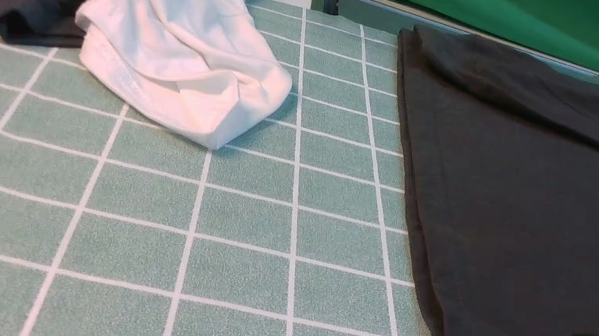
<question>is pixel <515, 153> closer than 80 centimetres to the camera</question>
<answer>Yes.</answer>
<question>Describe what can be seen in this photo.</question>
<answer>A crumpled white cloth item lies near the top left, with a bit of dark fabric beside it at the corner. A large, dark piece of fabric is spread out on the right. They rest on a green surface with a white grid pattern, and a bright green area shows at the top right.</answer>
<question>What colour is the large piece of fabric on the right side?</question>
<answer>Dark grey or black</answer>
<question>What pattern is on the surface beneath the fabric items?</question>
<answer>A grid of white lines</answer>
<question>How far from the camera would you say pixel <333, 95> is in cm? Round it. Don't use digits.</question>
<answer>Forty-six centimetres.</answer>
